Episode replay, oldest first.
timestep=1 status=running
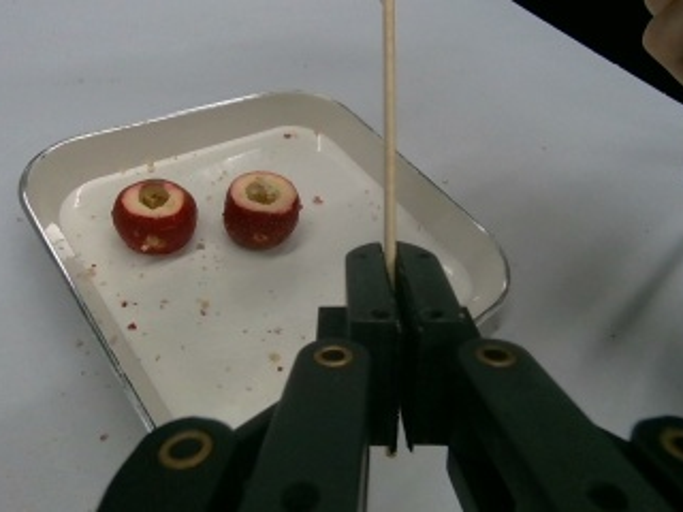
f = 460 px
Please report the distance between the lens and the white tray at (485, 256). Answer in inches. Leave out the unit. 7.9
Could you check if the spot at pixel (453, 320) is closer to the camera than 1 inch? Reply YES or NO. NO
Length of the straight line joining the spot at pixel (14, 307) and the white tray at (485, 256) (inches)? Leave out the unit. 7.0
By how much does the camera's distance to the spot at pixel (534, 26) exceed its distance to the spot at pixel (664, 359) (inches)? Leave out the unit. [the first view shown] 9.2
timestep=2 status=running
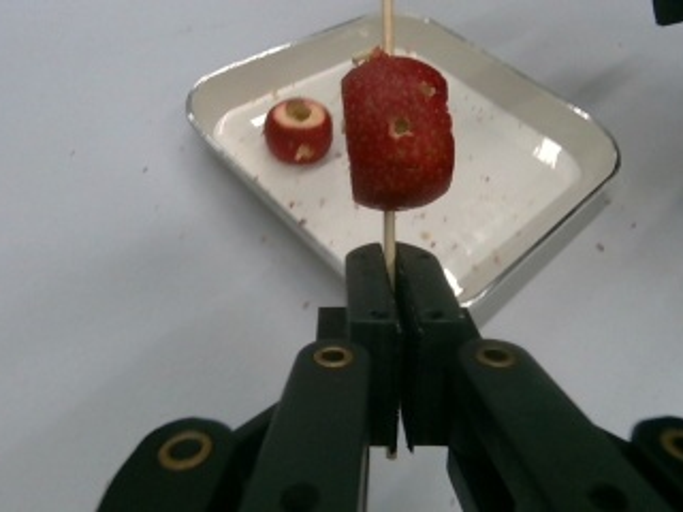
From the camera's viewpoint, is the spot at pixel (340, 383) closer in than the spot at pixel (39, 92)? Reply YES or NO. YES
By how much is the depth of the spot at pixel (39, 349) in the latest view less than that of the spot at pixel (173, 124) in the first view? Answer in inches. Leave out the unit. 2.4
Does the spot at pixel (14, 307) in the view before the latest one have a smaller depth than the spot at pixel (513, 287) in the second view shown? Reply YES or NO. YES
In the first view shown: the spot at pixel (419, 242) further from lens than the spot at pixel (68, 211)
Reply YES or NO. YES
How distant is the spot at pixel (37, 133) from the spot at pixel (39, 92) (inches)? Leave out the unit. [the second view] 1.1
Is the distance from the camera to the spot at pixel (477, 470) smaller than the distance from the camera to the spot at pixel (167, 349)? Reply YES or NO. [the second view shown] YES
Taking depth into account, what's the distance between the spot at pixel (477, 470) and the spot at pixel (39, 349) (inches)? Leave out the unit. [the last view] 5.5
